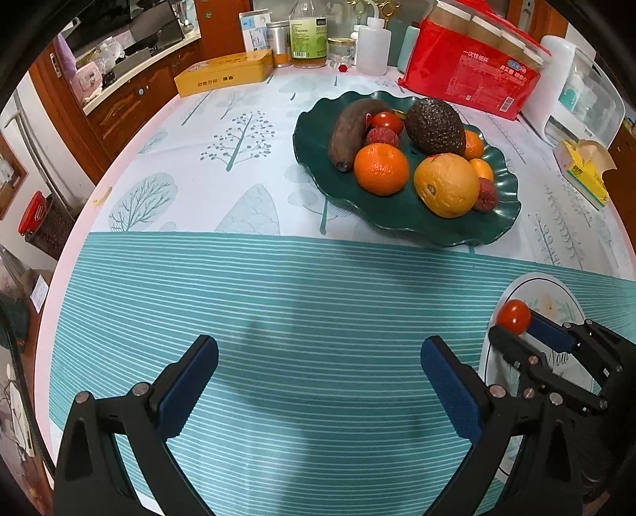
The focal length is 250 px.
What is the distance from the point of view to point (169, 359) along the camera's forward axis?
14.0 cm

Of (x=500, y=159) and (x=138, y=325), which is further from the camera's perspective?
(x=500, y=159)

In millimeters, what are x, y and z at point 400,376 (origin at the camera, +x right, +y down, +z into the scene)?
(53, 67, 137)

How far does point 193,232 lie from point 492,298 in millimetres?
252

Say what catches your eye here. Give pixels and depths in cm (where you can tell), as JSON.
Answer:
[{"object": "dark green wavy plate", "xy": [402, 214], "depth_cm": 18.1}, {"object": "avocado", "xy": [435, 126], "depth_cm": 18.0}, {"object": "white floral plate", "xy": [557, 293]}, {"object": "brown banana", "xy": [352, 132], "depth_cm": 19.3}, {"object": "tissue box", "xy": [584, 170]}, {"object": "red paper-cup pack", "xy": [472, 75]}]

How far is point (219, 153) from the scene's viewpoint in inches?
9.15

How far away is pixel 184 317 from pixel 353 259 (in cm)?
12.9

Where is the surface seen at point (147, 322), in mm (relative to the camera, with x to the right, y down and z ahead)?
(-129, 40, 151)

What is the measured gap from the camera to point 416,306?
0.157 metres

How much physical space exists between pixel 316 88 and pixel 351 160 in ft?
0.750

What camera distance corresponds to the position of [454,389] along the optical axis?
73 millimetres

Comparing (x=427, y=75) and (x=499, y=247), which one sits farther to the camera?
(x=427, y=75)

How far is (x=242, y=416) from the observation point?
12.6 cm

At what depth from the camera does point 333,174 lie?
19.3 centimetres

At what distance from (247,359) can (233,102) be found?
14.15 inches

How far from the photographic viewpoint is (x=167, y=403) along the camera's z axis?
2.41 inches

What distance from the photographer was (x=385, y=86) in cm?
32.3

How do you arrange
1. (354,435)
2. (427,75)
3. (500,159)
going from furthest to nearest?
(427,75) → (500,159) → (354,435)
